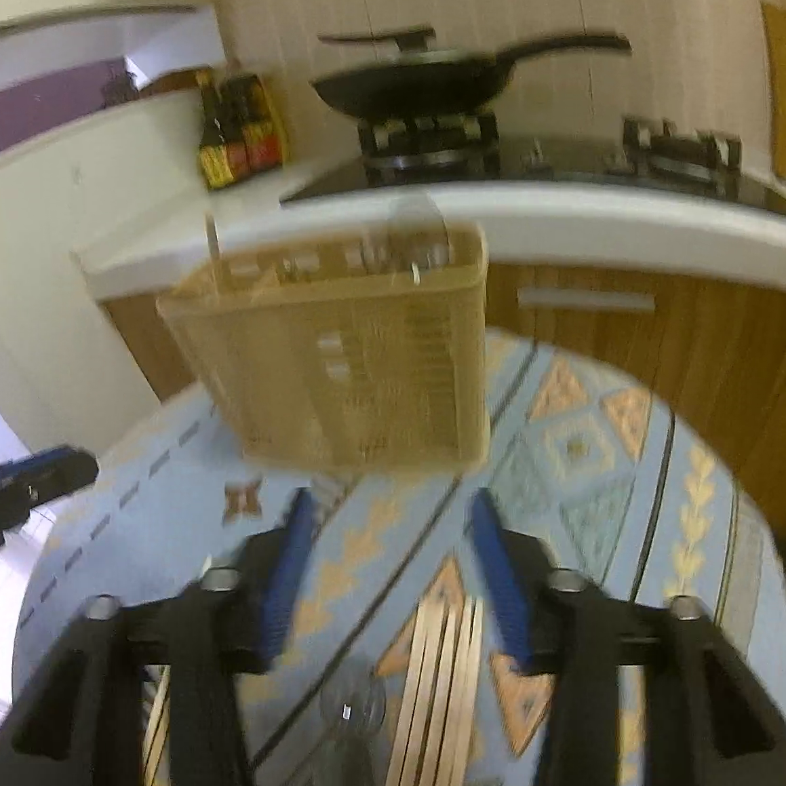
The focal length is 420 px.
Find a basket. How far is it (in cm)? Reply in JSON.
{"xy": [344, 367], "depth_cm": 22.3}
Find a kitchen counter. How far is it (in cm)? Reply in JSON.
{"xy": [636, 225], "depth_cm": 30.3}
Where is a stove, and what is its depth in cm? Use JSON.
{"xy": [557, 166], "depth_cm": 42.5}
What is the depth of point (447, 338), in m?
0.204
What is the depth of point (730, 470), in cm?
48.8
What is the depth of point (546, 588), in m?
0.076
